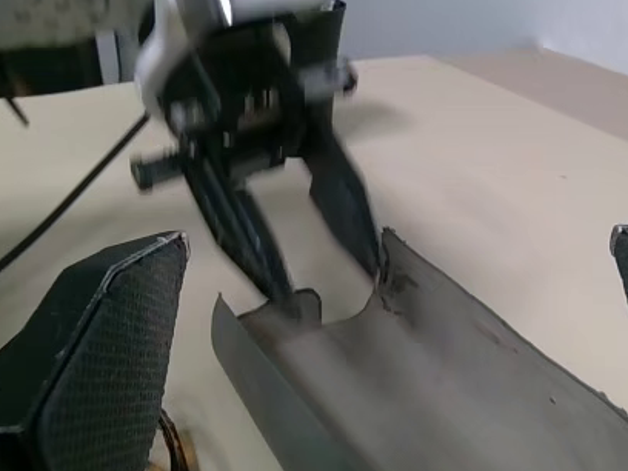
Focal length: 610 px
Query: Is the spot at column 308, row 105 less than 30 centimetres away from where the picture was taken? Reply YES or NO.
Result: YES
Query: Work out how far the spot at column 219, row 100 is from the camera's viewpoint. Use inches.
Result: around 8.9 inches
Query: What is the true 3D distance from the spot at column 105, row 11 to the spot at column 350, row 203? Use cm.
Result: around 13.0 centimetres
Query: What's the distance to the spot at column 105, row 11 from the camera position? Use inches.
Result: around 10.0 inches
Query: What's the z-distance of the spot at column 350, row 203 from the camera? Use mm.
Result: around 252 millimetres
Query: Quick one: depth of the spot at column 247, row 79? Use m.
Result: around 0.227 metres
